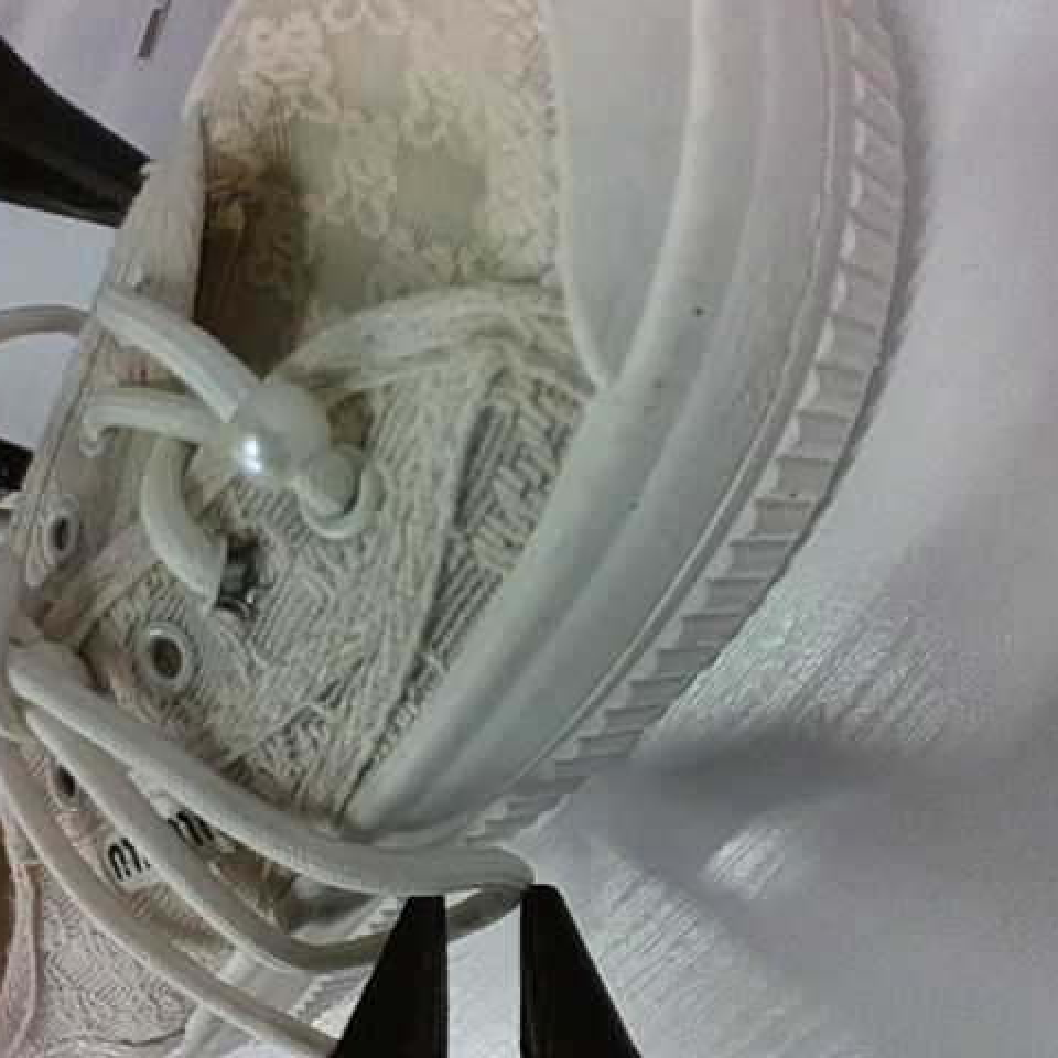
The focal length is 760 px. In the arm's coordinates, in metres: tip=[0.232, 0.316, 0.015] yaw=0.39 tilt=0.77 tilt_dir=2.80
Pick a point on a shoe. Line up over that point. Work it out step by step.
Shoe: at (378, 541)
Going straight down, the gripper lands at: (573, 864)
Gap right in the image ≈ 0.006 m, ignoring height (the point only appears left of the landing spot because of the viewpoint)
Gap up in the image ≈ 0.051 m
Image right, in the arm's axes = (cos(yaw), sin(yaw)) = (cos(0.39), sin(0.39)) = (0.925, 0.380)
Image up, in the arm's axes = (-sin(yaw), cos(yaw)) = (-0.380, 0.925)
Move = gap right × image right + gap up × image up = 0.006 × (0.925, 0.380) + 0.051 × (-0.380, 0.925) = (-0.014, 0.049) m
Target = tip + move = (0.232, 0.316) + (-0.014, 0.049) = (0.218, 0.365) m
Distance to move = √((-0.014)² + 0.049²) = 0.051 m
Lined up before moving (within 0.02 m)? 0.051 ≥ 0.02, so no
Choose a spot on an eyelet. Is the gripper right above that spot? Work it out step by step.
Eyelet: at (166, 662)
Going straight down, the gripper lands at: (573, 864)
Gap right in the image ≈ -0.025 m
Gap up in the image ≈ 0.036 m
Image right, in the arm's axes = (cos(yaw), sin(yaw)) = (cos(0.39), sin(0.39)) = (0.925, 0.380)
Image up, in the arm's axes = (-sin(yaw), cos(yaw)) = (-0.380, 0.925)
Move = gap right × image right + gap up × image up = -0.025 × (0.925, 0.380) + 0.036 × (-0.380, 0.925) = (-0.037, 0.024) m
Target = tip + move = (0.232, 0.316) + (-0.037, 0.024) = (0.195, 0.340) m
Distance to move = √((-0.037)² + 0.024²) = 0.044 m
Lined up (within 0.02 m)? 0.044 ≥ 0.02, so no
